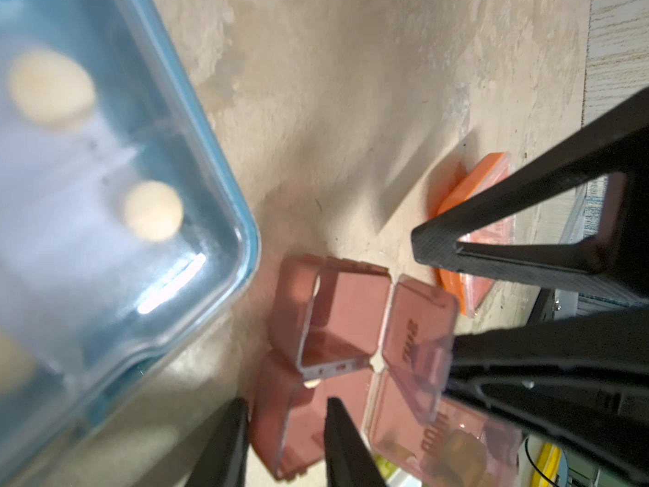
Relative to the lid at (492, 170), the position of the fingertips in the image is lower.
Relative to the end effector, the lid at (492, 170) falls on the right.
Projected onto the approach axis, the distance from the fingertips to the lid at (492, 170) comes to 4 inches.
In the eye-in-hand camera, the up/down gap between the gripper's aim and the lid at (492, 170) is 2 inches up.
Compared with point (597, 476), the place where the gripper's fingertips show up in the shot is higher.
